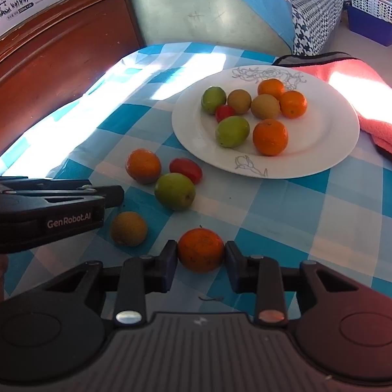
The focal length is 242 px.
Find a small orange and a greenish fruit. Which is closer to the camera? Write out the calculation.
Small orange: pixel (200, 250), depth: about 13.1 cm
Greenish fruit: pixel (175, 191), depth: about 18.4 cm
Depths: 13.1 < 18.4
Closer to the camera: small orange
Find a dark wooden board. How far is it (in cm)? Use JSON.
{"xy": [24, 84], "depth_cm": 27.7}
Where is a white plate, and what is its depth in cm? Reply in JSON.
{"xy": [320, 124], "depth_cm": 22.5}
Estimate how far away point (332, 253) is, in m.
0.16
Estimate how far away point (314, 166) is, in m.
0.18
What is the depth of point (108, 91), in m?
0.37
